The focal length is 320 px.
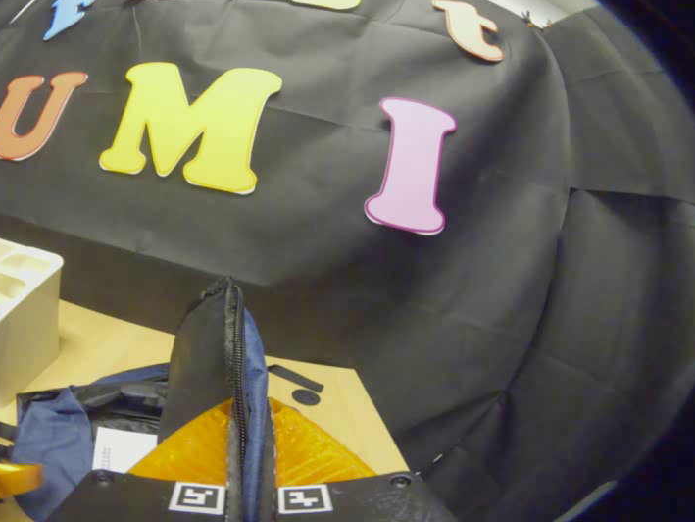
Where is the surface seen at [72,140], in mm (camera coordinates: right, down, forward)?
(-601, -349, 498)

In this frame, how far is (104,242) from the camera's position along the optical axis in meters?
0.534

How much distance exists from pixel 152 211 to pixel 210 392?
1.855 feet

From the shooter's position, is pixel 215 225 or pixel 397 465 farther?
pixel 215 225

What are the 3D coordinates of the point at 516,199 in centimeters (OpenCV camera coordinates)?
(38.3, -15.3, 63.2)

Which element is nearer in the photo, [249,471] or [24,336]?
[249,471]

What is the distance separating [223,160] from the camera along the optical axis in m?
0.566

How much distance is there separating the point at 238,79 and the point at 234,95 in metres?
0.046

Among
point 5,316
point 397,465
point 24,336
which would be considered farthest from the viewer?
point 397,465

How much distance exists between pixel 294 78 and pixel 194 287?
537mm

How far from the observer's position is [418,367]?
0.680m

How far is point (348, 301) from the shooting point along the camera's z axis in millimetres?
641

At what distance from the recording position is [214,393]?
0.413 feet

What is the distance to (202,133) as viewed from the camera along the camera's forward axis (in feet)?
1.820

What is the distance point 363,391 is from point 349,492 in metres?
0.618

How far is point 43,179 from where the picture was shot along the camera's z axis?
489 mm

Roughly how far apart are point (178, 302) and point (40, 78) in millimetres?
808

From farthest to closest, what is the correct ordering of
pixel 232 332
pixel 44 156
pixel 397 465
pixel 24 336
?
pixel 44 156 > pixel 397 465 > pixel 24 336 > pixel 232 332

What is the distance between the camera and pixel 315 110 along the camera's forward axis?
0.582 metres

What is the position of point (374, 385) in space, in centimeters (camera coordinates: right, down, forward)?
(7.7, 30.9, 68.3)

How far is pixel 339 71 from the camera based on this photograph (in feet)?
1.924

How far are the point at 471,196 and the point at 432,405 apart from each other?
1.751 ft

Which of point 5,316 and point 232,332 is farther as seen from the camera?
point 5,316
